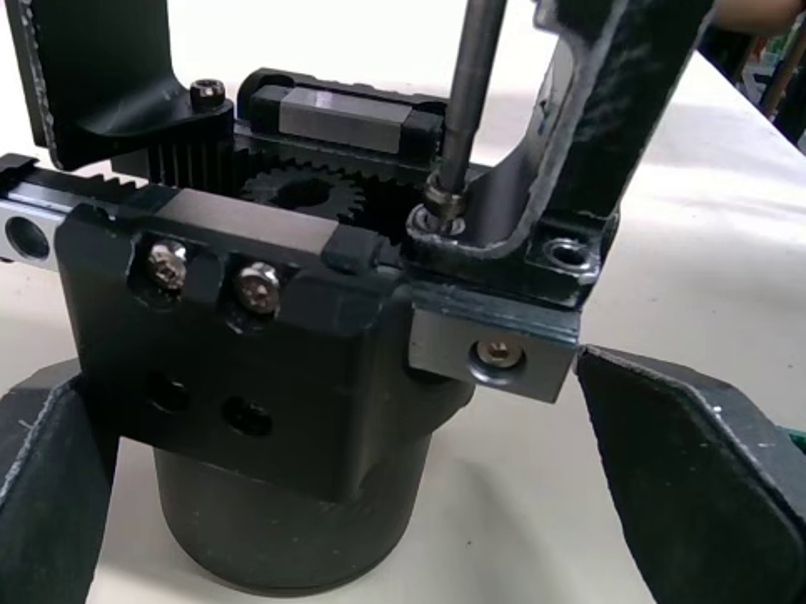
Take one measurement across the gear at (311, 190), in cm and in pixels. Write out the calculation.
Real size ~ 1.7 cm
Edges: (252, 176), (364, 203)
Size in the image = sqrt((364 - 252)**2 + (203 - 176)**2) = 115 px
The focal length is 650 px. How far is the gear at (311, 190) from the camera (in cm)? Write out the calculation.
Depth = focal length * real size / size in the image = 650 * 1.7 / 115 = 9.6 cm
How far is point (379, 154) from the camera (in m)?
0.099
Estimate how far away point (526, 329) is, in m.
0.066
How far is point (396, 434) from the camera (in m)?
0.081
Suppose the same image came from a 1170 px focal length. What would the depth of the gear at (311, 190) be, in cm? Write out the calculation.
Depth = focal length * real size / size in the image = 1170 * 1.7 / 115 = 17.3 cm
